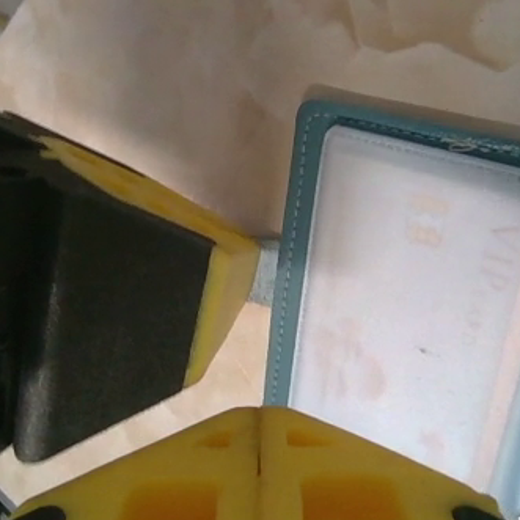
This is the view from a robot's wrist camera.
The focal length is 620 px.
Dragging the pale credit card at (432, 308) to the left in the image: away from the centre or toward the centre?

Toward the centre

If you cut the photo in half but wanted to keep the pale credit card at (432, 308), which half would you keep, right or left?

Right

